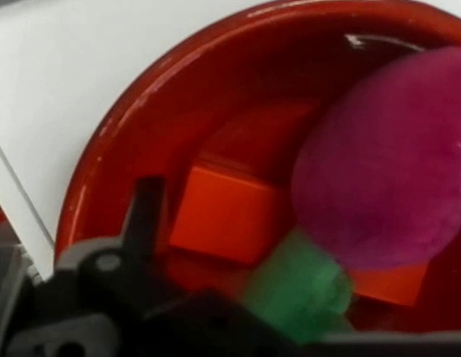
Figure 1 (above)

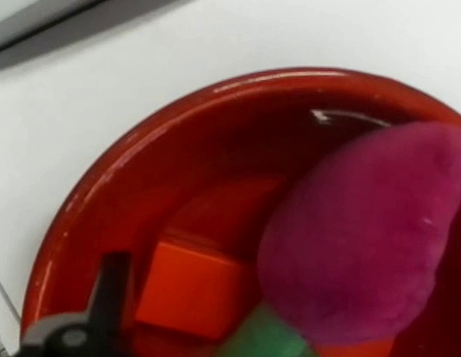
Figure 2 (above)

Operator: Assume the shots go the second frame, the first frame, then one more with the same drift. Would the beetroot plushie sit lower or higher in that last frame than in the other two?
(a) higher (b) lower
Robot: (a) higher
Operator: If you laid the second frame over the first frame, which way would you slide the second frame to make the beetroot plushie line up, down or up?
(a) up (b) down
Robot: (a) up
